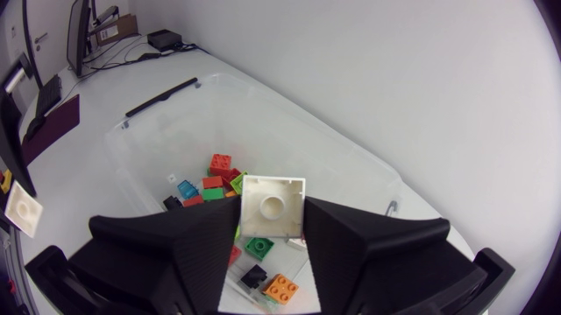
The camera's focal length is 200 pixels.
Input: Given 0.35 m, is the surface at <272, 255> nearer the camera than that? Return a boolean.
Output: true
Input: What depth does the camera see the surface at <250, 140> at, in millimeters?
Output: 287 mm
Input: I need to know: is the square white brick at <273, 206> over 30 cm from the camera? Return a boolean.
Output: false
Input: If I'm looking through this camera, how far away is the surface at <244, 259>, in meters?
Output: 0.258 m
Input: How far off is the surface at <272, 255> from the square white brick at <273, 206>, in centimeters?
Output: 19.5 cm
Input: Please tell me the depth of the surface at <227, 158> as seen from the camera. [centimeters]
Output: 32.4 cm
